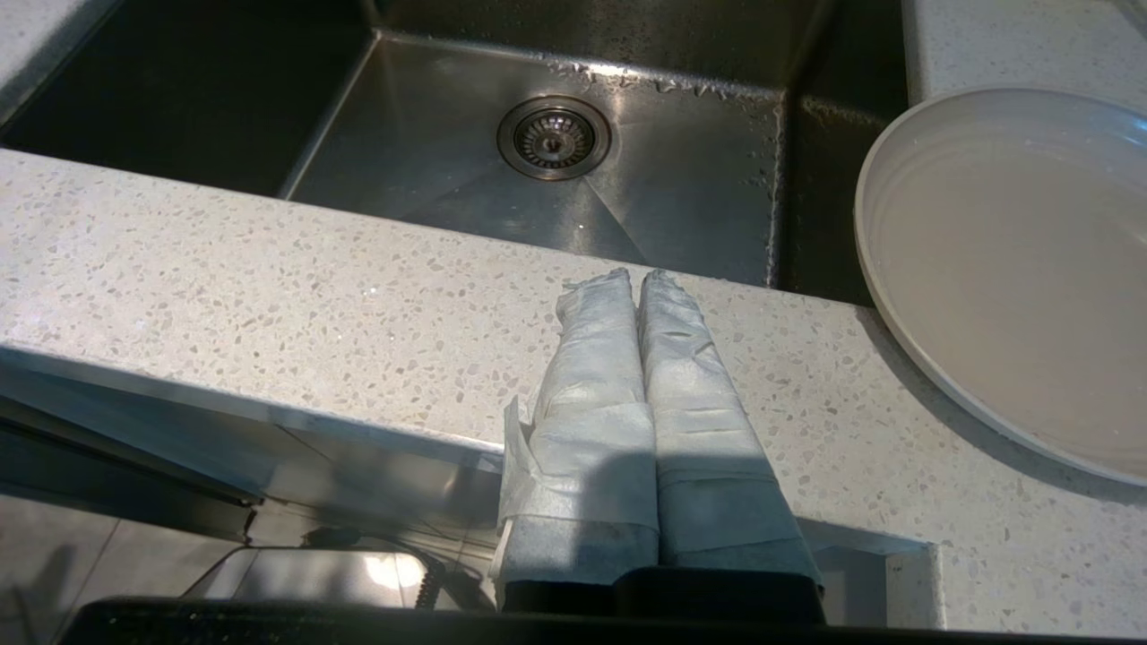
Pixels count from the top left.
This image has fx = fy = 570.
The picture puts the drain seen at (551, 131) at a depth of 599 mm.
Edge to edge, the drain seen at (551, 131) spans 116 mm.
Relative to the camera, the large white round plate sits at a depth of 282 mm.
